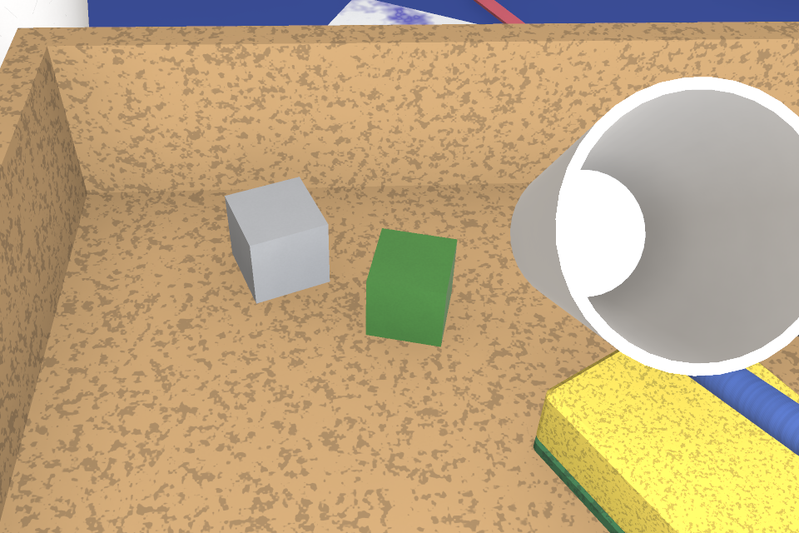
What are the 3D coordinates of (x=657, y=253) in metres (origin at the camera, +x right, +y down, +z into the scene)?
(0.088, -0.004, 0.303)

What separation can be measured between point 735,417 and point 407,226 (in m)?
0.16

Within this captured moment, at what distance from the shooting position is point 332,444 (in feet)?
0.98

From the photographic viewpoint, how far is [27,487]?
0.28 meters

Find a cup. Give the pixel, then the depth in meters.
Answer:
[674, 226], 0.294 meters

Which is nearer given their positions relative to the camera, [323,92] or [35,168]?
[35,168]

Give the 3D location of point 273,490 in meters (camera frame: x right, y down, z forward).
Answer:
(-0.041, 0.072, 0.286)

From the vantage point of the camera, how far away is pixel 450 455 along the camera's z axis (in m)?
0.30

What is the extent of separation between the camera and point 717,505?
0.25 metres

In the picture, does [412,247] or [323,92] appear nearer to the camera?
[412,247]

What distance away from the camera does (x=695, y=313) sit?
0.844ft

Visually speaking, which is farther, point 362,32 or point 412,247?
point 362,32

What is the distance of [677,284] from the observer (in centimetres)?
28.1

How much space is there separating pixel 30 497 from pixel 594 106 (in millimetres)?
261

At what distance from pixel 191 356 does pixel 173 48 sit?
0.12 m

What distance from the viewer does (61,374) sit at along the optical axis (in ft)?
1.04

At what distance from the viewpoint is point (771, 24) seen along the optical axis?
1.206ft

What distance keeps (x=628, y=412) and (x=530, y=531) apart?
0.159 feet
